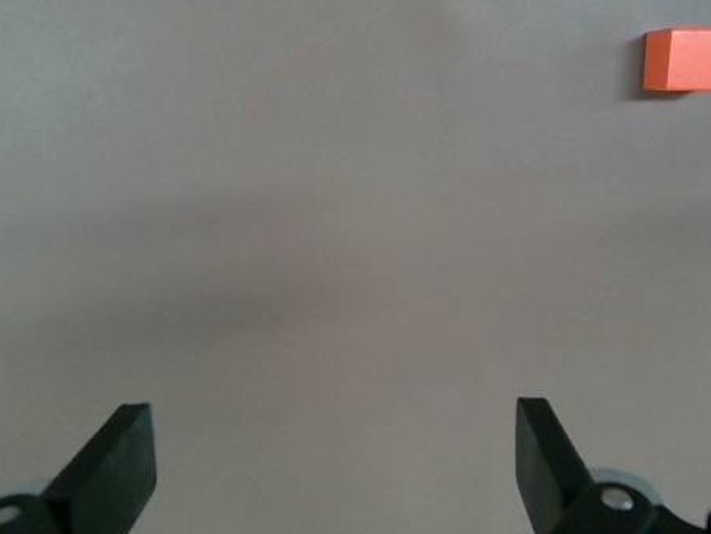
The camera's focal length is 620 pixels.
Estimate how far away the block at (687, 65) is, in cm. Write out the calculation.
Physical size ≈ 5.1 cm
Endpoints: (687, 26), (687, 91)
Size in the image = 91 - 26 = 65 px
Distance = focal length · physical size / size in the image = 620 · 5.1 / 65 = 48.6 cm
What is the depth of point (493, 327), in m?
0.57
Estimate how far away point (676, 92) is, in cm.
53.7
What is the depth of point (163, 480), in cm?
60.6
